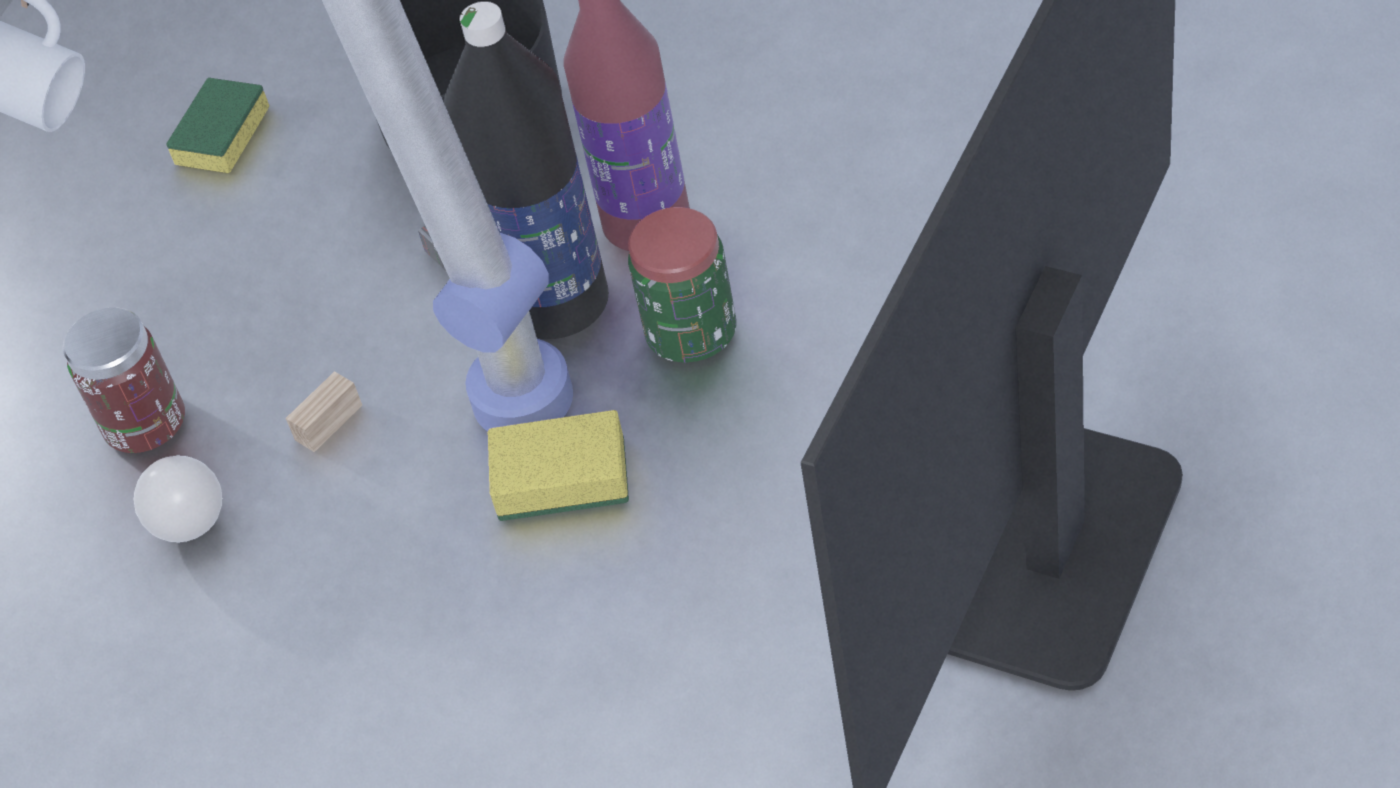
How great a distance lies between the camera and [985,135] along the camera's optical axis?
1353 mm

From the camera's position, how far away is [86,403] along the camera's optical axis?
188.4 centimetres

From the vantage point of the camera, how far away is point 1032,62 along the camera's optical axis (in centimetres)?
140.2

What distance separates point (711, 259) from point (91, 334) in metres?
0.487

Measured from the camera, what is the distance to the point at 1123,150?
5.498 ft

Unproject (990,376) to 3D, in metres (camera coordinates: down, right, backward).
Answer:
(-0.011, 0.182, -1.499)

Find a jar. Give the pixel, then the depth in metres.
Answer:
[123,380], 1.851 metres

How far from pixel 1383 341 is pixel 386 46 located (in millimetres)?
791

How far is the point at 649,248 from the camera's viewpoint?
1837mm

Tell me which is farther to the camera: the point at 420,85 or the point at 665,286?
the point at 665,286

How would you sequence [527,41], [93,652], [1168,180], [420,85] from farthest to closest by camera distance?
[527,41], [1168,180], [93,652], [420,85]

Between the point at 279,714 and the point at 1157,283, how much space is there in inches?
29.84

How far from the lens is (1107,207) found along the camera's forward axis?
167.6cm

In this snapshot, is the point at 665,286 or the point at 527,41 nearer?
the point at 665,286

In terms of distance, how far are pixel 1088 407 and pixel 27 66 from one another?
0.869m

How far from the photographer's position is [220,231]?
2.069m

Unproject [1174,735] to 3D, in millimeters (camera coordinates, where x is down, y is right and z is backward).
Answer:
(234, 325, -1638)

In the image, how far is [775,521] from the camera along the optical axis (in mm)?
1796
